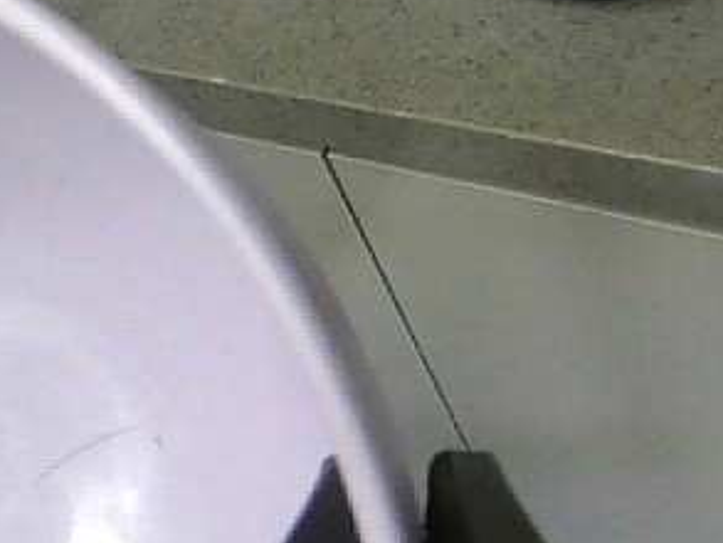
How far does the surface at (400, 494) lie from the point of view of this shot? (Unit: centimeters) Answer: 10.7 centimeters
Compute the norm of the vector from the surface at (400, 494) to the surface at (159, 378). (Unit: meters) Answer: 0.052 meters
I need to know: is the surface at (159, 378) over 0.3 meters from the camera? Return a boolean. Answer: false
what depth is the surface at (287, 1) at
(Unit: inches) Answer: 25.9 inches
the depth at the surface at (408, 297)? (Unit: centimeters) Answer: 76.8 centimeters
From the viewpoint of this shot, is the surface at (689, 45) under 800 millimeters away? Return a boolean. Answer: true
